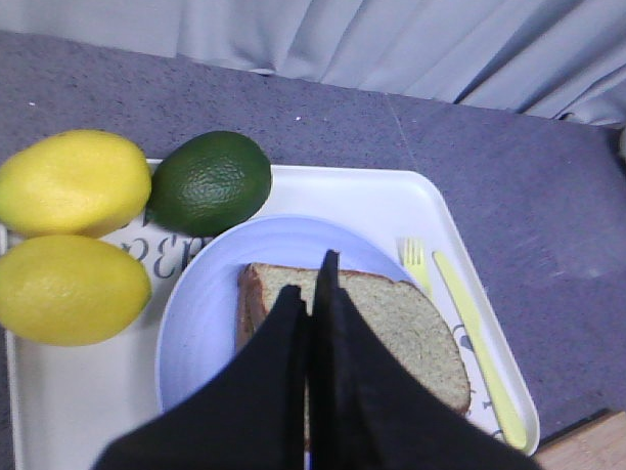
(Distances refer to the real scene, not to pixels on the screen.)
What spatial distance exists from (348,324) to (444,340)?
10.46 inches

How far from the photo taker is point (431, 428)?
6.7cm

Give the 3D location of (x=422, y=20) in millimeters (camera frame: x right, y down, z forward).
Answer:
(100, -194, 447)

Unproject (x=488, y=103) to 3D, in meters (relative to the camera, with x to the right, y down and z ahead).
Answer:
(0.229, -0.171, 0.648)

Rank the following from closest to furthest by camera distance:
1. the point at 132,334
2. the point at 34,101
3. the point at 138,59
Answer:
the point at 132,334, the point at 34,101, the point at 138,59

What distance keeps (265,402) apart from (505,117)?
26.67 inches

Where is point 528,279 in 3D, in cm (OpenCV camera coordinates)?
(22.7, 4.6, 53.1)

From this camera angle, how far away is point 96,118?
0.357 meters

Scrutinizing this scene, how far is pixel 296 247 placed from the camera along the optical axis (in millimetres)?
393

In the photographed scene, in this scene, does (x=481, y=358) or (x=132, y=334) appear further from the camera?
(x=481, y=358)

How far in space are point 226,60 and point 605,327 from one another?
1.598 feet

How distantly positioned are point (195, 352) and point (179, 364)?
12 millimetres

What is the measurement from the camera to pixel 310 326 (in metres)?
0.124

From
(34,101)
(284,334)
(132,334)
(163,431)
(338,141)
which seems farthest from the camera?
(338,141)

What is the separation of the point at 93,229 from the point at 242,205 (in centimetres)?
8.8

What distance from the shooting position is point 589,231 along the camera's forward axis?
639 millimetres

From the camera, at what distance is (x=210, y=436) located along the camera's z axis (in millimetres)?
62

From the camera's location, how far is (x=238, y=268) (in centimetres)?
36.0

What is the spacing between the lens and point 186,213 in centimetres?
30.9

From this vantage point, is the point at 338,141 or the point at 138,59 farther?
the point at 338,141

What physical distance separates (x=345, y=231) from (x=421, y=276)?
0.310ft

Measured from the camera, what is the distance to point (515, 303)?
0.502 metres

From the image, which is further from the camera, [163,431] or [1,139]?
[1,139]
